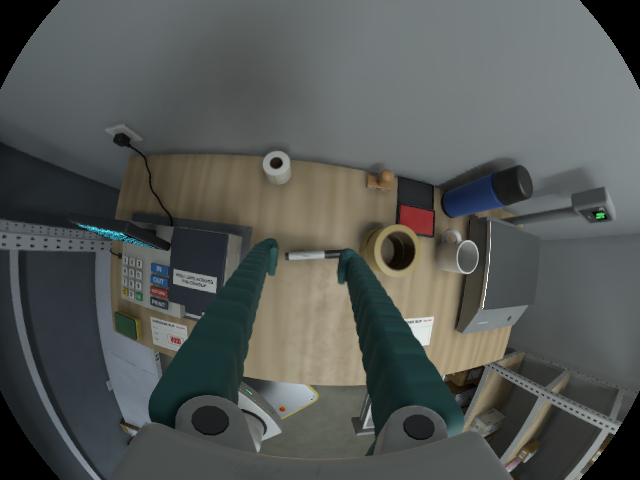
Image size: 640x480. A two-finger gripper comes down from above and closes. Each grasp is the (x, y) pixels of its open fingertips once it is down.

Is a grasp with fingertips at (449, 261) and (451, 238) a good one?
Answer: No

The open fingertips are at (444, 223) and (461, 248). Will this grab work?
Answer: Yes

